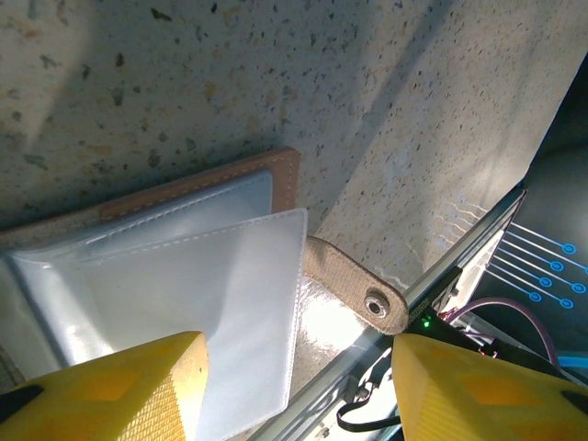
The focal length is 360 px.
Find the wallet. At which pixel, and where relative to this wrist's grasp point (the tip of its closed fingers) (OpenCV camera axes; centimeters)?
(185, 266), offset (-2.8, -2.3, -0.5)

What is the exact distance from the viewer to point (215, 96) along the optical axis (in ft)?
0.286

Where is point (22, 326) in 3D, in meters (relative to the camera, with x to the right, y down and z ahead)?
(-0.056, 0.022, 0.073)

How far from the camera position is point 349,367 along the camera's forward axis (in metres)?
0.304

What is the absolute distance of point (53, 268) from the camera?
7.1 centimetres

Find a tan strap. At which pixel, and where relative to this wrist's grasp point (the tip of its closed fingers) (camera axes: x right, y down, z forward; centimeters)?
(358, 289), offset (2.1, -1.0, 3.2)

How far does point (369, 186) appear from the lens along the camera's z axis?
16.9 cm

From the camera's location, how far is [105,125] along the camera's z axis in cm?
7.2

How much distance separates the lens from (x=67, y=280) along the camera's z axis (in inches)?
2.88

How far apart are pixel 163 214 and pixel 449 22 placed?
143 millimetres

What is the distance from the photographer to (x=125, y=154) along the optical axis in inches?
3.09

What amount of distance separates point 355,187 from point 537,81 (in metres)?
0.243

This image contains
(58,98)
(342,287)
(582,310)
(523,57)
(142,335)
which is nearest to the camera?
(58,98)

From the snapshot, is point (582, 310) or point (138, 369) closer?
point (138, 369)

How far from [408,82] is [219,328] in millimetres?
121

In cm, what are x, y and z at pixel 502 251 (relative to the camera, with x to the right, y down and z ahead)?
(35.7, 5.4, 60.9)

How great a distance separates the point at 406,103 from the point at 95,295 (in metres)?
0.139

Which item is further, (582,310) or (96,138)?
(582,310)

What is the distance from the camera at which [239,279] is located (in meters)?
0.099
